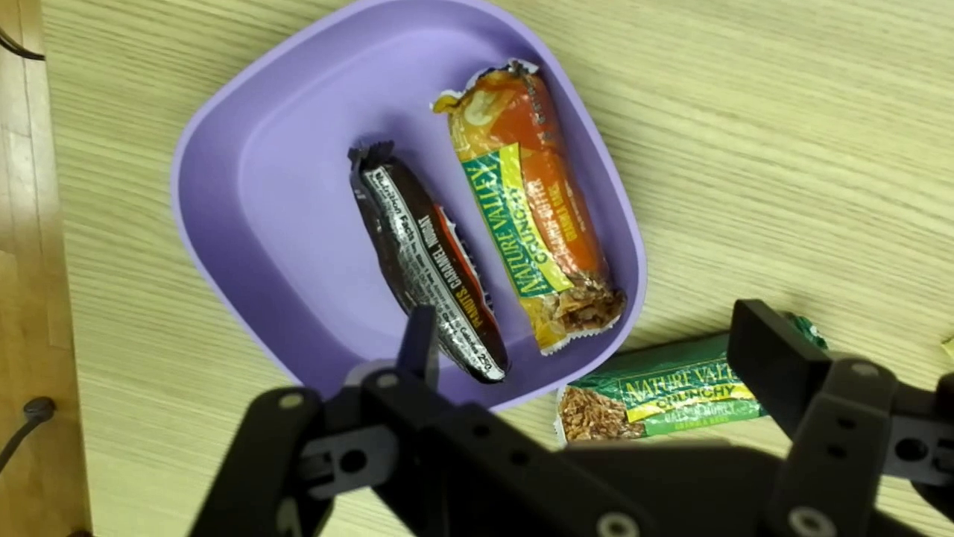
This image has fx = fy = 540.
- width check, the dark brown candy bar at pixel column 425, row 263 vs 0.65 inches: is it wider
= Yes.
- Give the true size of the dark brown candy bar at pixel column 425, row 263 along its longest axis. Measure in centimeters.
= 11.7
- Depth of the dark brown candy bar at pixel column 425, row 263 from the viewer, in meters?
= 0.234
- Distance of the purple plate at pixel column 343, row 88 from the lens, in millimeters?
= 231
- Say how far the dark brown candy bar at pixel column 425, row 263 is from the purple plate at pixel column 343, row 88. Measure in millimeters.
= 82
